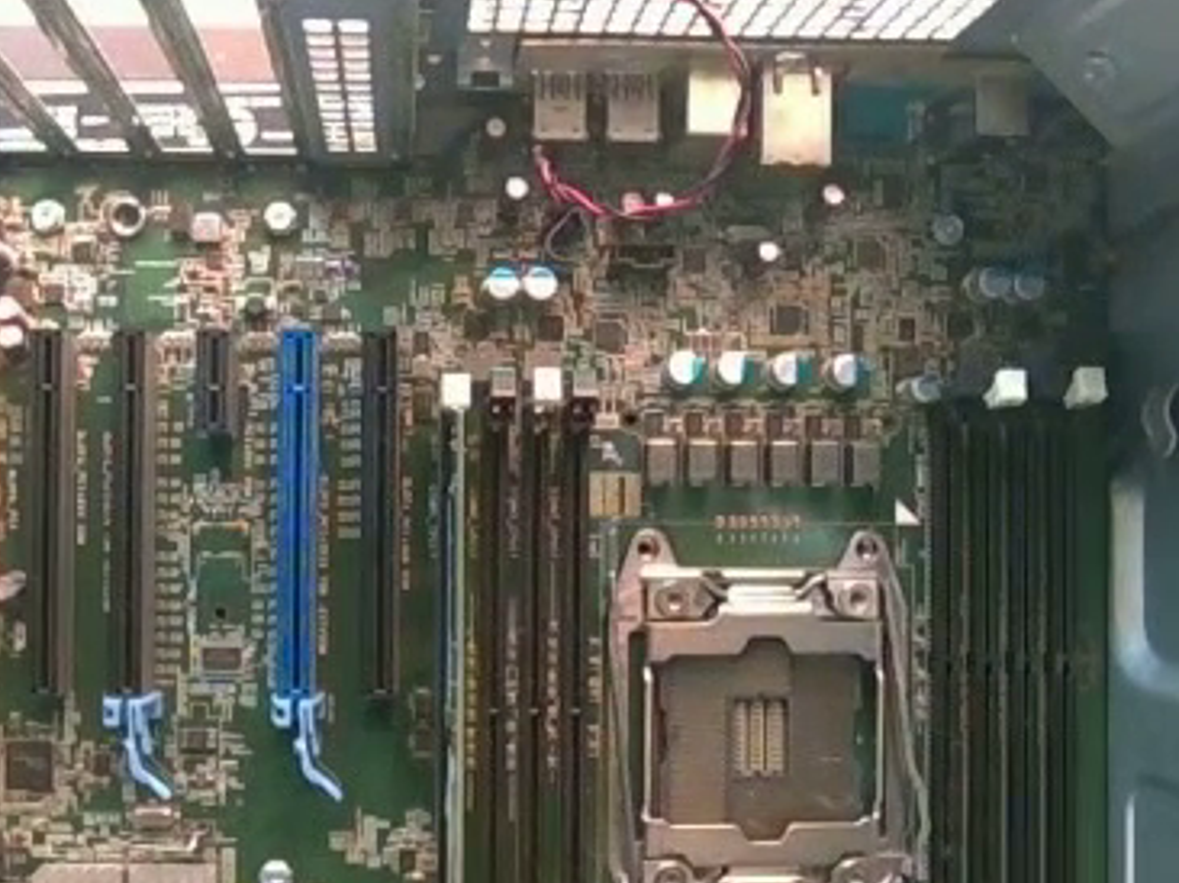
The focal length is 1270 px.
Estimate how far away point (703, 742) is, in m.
0.321
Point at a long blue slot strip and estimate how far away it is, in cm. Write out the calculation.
Pixel: (297, 420)
Opposite edges: (283, 333), (308, 777)
Size in the image = sqrt((308 - 283)**2 + (777 - 333)**2) = 445 px
True size ~ 10.9 cm
Distance = focal length * true size / size in the image = 1270 * 10.9 / 445 = 31.1 cm
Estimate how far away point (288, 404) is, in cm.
31.5
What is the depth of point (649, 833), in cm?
31.7
